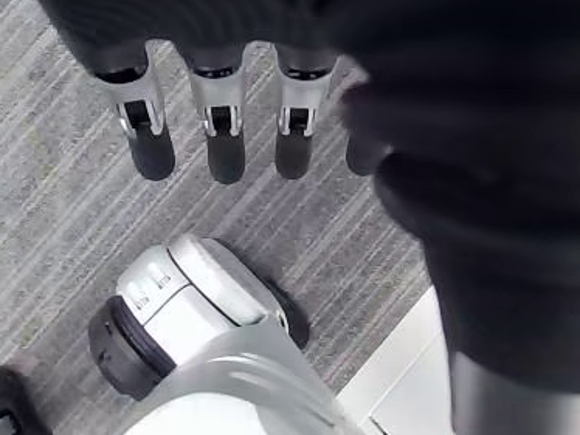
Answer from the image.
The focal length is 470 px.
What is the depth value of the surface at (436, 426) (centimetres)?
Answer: Estimated at 46.7 cm.
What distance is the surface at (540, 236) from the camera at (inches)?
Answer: Around 2.6 in.
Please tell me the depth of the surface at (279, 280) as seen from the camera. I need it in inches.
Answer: That's 22.2 in.
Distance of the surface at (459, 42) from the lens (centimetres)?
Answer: Estimated at 5.6 cm.
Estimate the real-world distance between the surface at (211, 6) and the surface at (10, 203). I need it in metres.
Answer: Roughly 0.532 m.
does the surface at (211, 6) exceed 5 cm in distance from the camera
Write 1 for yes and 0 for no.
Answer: 1
